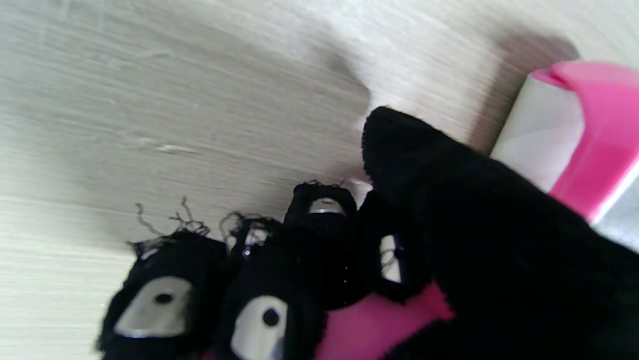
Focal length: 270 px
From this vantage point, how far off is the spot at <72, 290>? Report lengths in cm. around 11.6 cm
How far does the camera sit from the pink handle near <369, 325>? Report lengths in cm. around 7.0 cm
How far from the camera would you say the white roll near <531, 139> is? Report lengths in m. around 0.106 m
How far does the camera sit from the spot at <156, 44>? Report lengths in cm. around 7.4 cm
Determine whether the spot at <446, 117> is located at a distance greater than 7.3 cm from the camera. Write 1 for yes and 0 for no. 1
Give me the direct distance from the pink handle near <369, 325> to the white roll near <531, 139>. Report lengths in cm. around 9.7 cm
